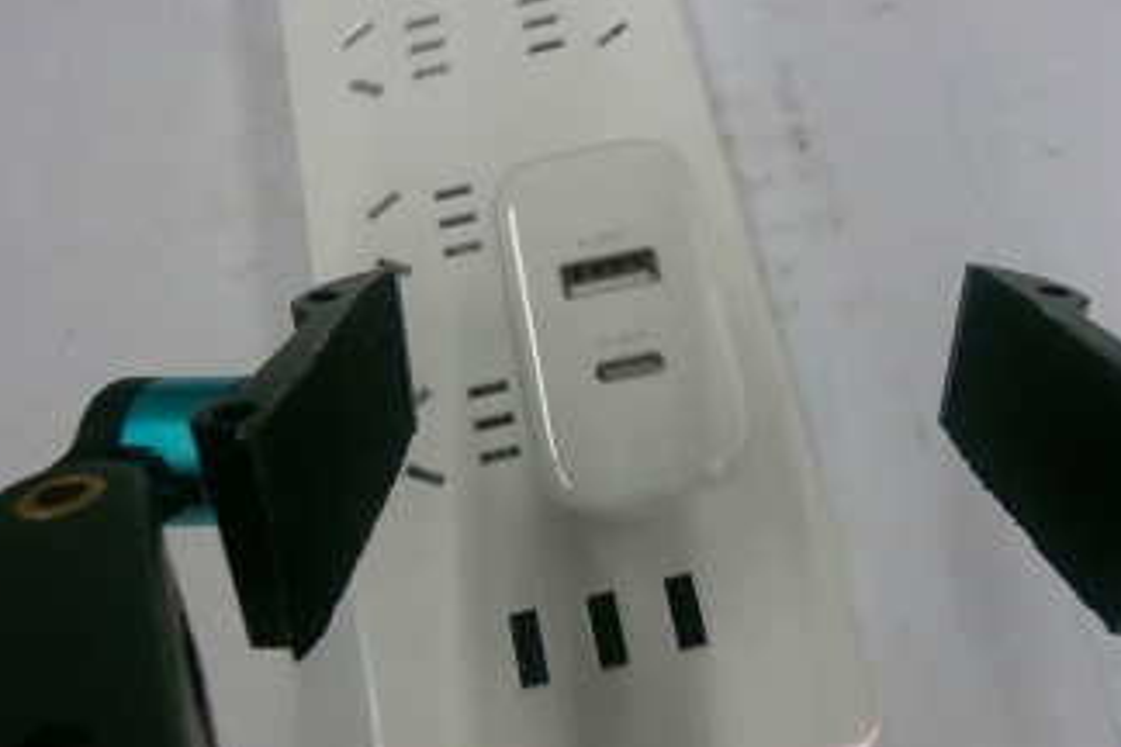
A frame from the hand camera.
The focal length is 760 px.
[INFO] the charger span: 7.2 cm
[INFO] the charger grasp width: 3.8 cm
[INFO] the charger distance to camera: 14.5 cm
